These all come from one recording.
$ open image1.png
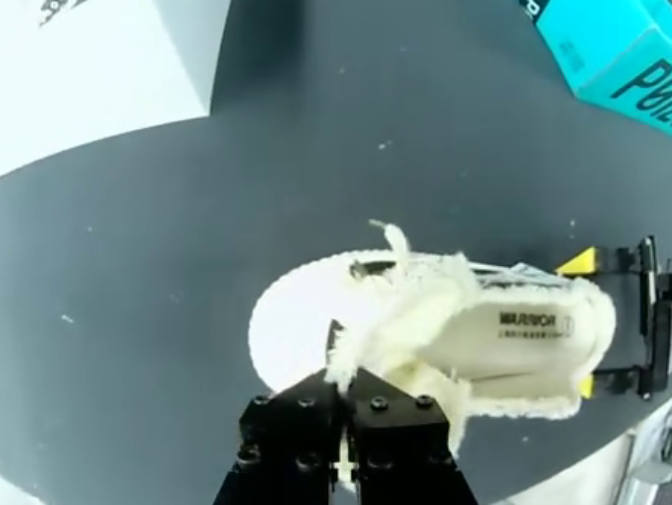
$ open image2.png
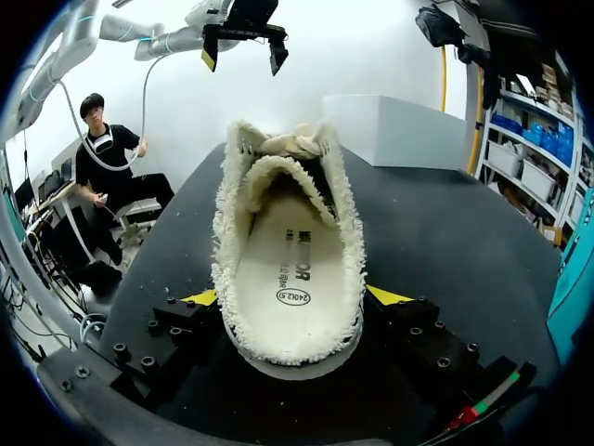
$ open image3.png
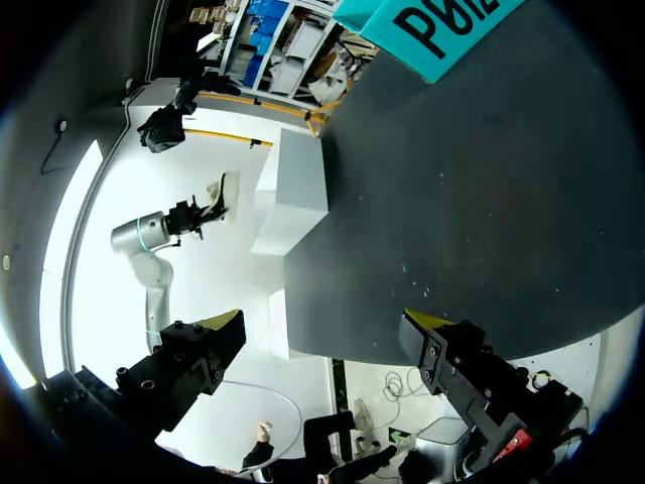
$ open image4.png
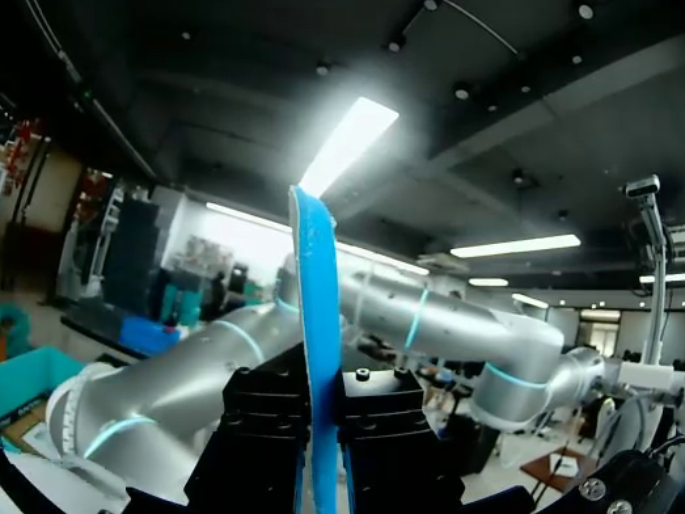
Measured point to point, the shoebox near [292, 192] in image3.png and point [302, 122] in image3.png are 214 cm apart.
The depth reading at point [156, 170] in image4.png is 389 cm.
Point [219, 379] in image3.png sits 7 cm from the camera.
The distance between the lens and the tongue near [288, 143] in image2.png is 16 cm.
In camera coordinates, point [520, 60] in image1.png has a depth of 27 cm.
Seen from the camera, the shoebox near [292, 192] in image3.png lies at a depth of 52 cm.
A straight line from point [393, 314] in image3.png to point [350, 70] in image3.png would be 190 cm long.
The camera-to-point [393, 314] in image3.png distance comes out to 31 cm.
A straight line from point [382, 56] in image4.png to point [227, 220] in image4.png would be 396 cm long.
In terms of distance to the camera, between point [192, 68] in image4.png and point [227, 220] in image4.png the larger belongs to point [227, 220] in image4.png.
